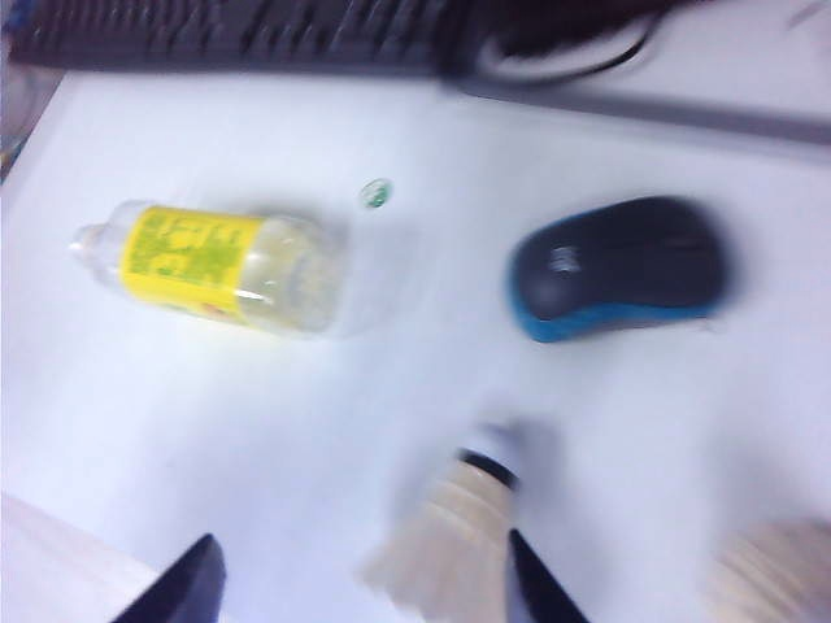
Is the blue-black mouse positioned to the left or right of the gripper in this frame?
right
Along the gripper's pointing direction, how far is the fingertip plane from the blue-black mouse?
16.1 cm
